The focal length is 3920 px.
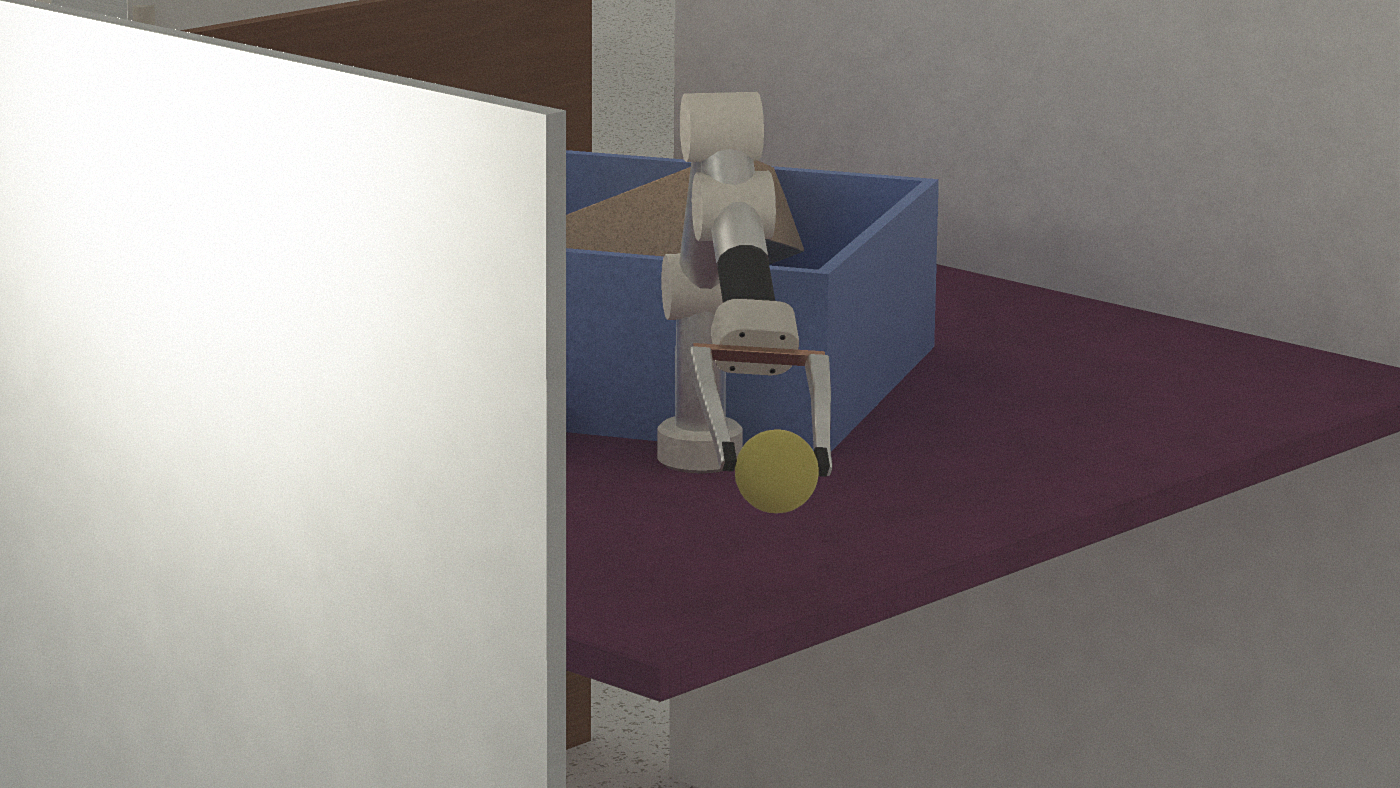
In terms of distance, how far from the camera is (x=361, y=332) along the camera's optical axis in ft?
9.66

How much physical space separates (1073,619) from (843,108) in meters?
0.61

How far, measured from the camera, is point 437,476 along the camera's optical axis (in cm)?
291.7

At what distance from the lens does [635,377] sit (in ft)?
11.64

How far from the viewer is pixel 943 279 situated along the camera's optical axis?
13.583 ft

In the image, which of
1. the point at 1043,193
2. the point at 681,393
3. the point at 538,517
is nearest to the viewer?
the point at 538,517

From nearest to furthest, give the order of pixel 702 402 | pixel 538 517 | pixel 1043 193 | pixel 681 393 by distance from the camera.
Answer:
pixel 538 517 < pixel 702 402 < pixel 681 393 < pixel 1043 193

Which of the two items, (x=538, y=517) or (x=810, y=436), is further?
(x=810, y=436)

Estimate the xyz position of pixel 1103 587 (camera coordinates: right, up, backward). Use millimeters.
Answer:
(426, -204, -4134)

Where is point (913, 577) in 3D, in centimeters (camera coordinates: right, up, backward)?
(17.4, -15.0, -319.9)

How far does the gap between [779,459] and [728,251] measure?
252 mm

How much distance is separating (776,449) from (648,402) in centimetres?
47.8

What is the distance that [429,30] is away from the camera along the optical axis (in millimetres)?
4330

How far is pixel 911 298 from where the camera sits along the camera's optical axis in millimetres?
3772

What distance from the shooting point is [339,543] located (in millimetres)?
3011

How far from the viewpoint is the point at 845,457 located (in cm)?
351.6

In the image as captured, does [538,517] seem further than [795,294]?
No

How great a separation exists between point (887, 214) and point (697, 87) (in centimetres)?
75.0

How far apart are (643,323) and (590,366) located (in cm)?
6.8

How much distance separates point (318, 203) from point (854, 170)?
1.39m

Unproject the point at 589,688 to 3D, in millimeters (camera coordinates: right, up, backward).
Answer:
(-134, -357, -4741)

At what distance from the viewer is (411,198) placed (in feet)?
9.44

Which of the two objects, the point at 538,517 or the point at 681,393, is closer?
the point at 538,517
